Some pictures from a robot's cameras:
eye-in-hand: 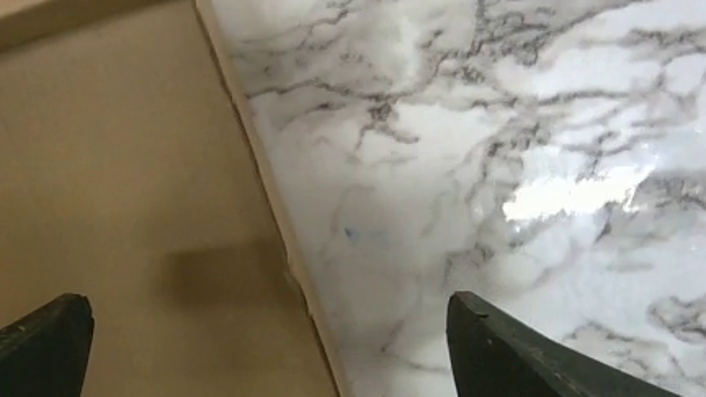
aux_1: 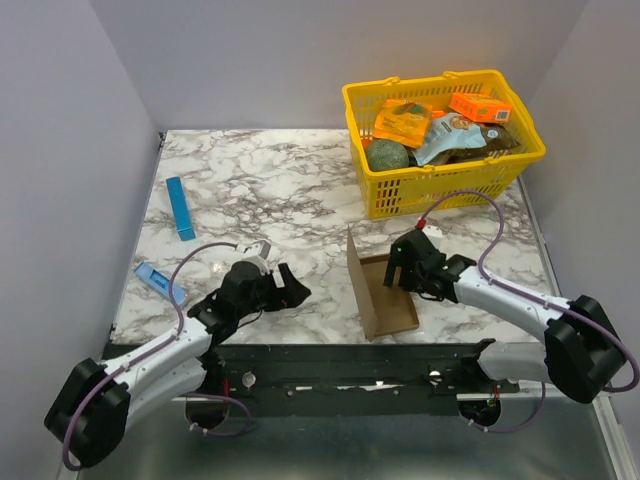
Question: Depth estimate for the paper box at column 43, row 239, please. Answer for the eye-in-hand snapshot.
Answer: about 18.3 centimetres

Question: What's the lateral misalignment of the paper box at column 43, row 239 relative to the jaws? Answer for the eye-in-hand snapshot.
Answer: left: 6.5 centimetres

